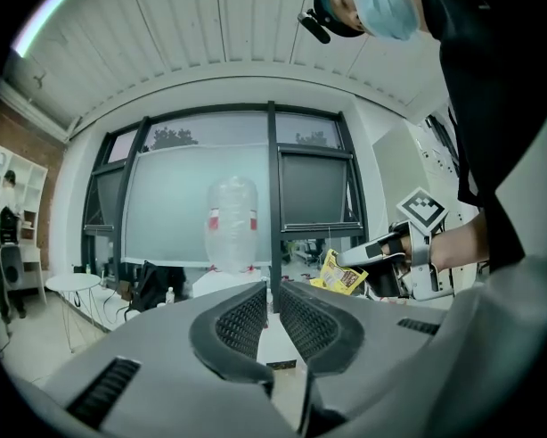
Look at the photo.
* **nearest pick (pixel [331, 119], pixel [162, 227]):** pixel [162, 227]
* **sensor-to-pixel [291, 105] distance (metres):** 1.48
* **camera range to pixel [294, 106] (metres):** 1.49
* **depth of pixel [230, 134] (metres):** 1.39
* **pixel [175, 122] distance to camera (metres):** 1.37
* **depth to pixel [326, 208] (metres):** 1.41
